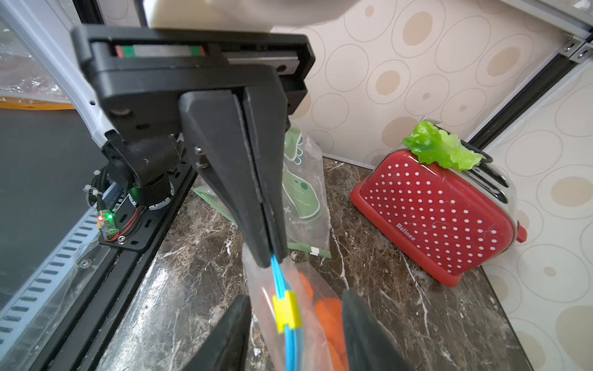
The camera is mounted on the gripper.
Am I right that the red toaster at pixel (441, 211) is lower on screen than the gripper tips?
no
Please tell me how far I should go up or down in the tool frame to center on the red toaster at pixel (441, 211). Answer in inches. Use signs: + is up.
-4.9
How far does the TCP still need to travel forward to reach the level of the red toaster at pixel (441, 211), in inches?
10.2
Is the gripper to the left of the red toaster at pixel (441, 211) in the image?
yes
